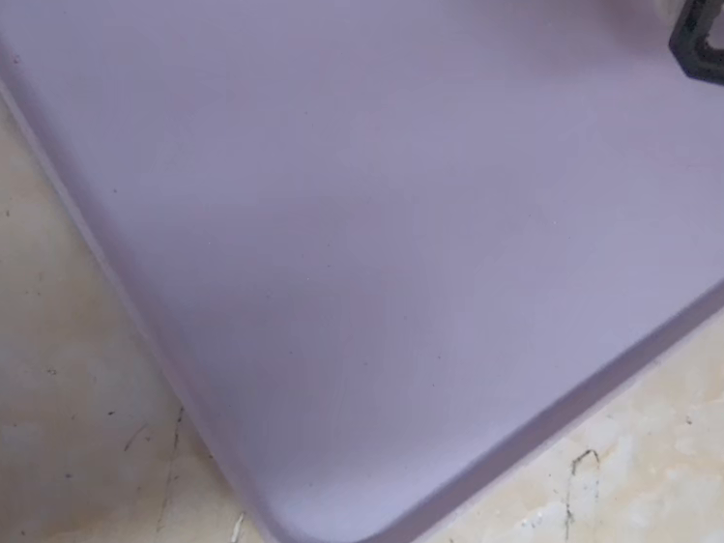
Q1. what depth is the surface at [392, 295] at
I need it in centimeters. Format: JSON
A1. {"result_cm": 24}

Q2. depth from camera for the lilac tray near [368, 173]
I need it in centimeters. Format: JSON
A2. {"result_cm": 25}

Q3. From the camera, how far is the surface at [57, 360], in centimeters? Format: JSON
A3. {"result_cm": 23}

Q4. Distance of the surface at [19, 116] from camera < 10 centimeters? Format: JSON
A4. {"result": false}

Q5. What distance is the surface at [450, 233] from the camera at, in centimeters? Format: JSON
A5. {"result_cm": 25}

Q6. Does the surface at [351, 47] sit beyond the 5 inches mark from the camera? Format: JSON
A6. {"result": true}

